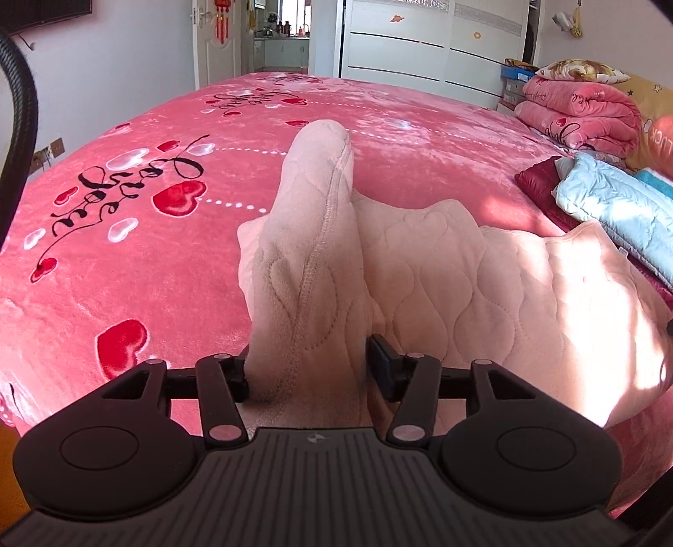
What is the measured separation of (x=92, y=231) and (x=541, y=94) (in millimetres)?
1734

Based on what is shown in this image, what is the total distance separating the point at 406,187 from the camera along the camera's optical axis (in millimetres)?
346

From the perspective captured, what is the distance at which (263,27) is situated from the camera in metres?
3.737

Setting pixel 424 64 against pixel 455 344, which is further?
pixel 424 64

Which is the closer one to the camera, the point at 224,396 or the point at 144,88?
the point at 224,396

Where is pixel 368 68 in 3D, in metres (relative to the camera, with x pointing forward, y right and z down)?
(2.045, 0.357, -1.537)

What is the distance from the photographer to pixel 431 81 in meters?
2.036

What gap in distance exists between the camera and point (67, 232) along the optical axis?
26.1 cm

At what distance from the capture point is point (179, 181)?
0.343 meters

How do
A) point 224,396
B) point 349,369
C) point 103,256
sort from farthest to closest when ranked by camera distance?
point 103,256
point 349,369
point 224,396

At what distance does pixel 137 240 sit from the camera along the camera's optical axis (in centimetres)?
25.6

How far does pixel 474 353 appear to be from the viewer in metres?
0.151

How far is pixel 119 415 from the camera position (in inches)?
2.28

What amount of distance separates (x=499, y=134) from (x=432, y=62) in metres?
1.822

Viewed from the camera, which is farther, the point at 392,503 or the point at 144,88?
the point at 144,88

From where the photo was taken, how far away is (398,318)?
0.526 feet

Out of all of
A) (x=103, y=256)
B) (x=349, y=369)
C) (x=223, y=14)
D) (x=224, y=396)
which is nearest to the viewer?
(x=224, y=396)

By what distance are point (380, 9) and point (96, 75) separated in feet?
6.427

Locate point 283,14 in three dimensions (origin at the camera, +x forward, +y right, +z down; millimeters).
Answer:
(3539, -581, -3824)

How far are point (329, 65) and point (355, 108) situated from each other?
6.299 feet

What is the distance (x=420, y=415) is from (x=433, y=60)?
8.566 feet

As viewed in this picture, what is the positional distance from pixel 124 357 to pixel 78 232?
0.193 meters

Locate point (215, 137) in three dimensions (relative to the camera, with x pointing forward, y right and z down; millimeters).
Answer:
(450, -169, -208)
